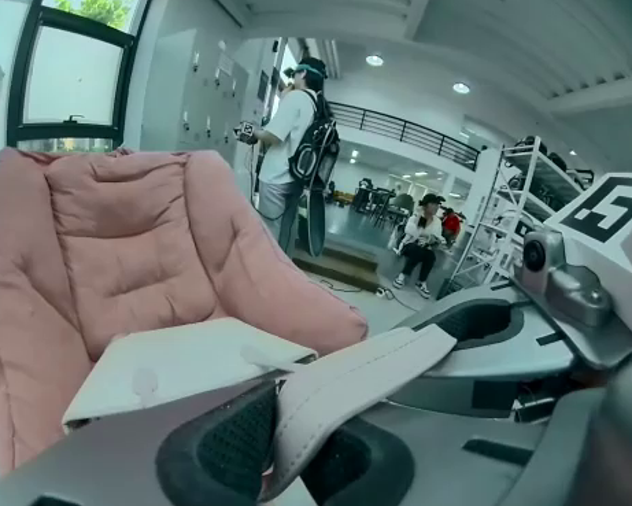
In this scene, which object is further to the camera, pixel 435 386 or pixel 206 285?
pixel 206 285

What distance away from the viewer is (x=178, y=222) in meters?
0.504

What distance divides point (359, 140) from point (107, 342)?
7.424 m

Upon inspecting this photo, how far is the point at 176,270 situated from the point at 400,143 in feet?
24.160

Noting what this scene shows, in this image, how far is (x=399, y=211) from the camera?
3.825 metres

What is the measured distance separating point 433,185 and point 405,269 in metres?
5.425

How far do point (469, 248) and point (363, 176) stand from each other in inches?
193.44

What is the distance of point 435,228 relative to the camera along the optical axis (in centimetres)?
235.9

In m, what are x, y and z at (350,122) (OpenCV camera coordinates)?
(1.188, -4.142, 6.281)

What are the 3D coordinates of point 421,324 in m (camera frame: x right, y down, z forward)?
(0.069, 0.044, 0.126)

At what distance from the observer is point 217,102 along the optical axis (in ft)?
4.901

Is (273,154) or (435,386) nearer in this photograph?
(435,386)

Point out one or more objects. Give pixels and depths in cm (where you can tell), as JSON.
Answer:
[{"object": "backpack", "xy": [317, 152], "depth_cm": 119.2}, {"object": "chair", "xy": [237, 242], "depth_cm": 53.8}, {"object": "strap", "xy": [354, 372]}]

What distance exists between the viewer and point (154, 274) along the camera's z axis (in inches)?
16.80

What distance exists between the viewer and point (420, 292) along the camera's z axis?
2.245 meters

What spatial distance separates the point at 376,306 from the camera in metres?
1.731

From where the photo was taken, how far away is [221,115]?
5.299 ft

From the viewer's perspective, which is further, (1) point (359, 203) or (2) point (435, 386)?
(1) point (359, 203)
